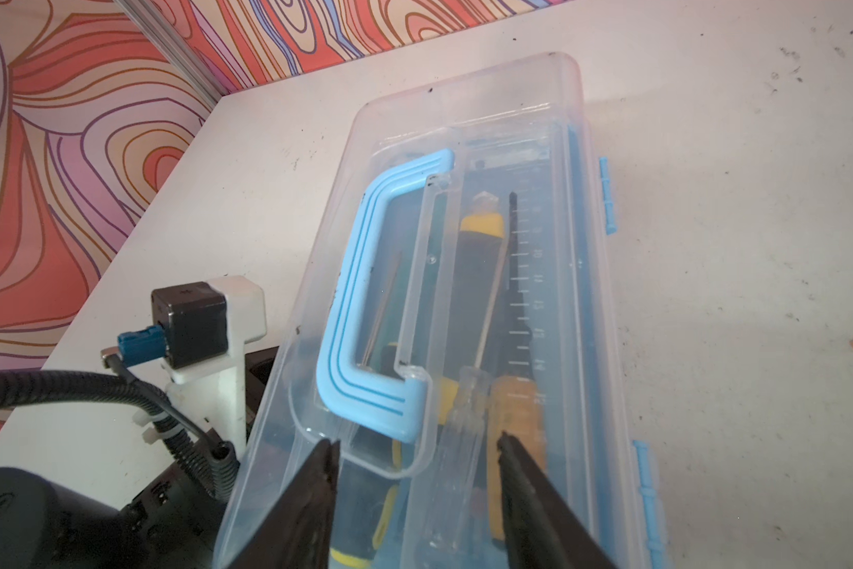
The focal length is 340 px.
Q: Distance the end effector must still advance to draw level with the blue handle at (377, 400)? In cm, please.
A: 4.9 cm.
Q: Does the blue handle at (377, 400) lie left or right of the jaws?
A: Left.
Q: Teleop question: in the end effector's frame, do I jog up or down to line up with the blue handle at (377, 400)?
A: Down.
